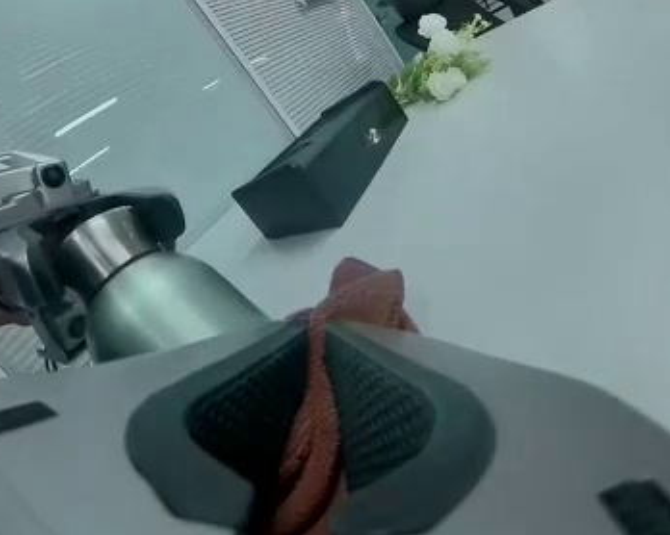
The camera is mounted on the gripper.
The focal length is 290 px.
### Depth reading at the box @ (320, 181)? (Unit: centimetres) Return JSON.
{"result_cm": 27.4}

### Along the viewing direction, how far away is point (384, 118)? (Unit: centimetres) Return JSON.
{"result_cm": 35.8}

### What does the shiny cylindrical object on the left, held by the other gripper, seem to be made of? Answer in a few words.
Metal, perhaps stainless steel

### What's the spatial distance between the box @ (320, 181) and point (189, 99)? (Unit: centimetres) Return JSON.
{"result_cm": 74.9}

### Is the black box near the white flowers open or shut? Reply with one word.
Shut

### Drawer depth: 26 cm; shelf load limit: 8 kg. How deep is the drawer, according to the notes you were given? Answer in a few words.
26 cm

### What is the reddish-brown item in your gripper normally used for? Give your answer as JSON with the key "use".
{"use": "wiping or drying things"}

